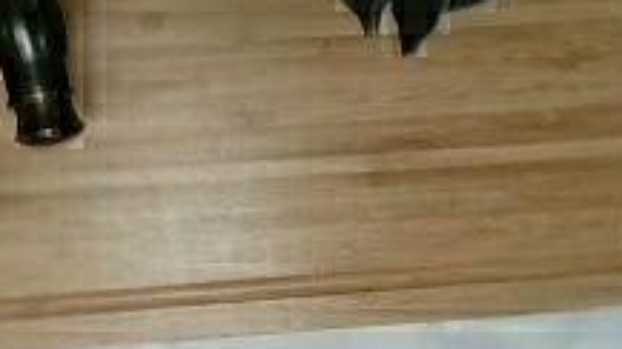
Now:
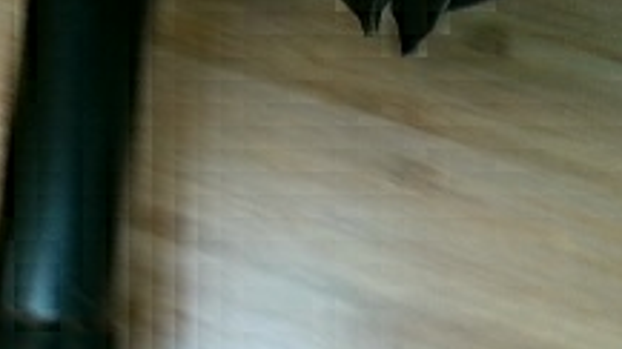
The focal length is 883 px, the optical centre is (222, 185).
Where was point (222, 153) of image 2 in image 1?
out of view
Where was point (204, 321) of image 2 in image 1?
out of view
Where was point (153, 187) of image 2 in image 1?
out of view
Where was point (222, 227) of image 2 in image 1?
out of view
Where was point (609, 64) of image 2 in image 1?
out of view
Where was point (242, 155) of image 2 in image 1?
out of view
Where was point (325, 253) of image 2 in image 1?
out of view
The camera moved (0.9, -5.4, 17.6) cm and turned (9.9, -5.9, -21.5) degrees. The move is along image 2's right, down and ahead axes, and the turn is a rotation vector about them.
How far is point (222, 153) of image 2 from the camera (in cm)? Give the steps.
In image 1: out of view, so can't triangulate
Depth by eye ~ 21.2 cm
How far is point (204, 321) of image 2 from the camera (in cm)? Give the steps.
In image 1: out of view, so can't triangulate
Depth by eye ~ 20.8 cm
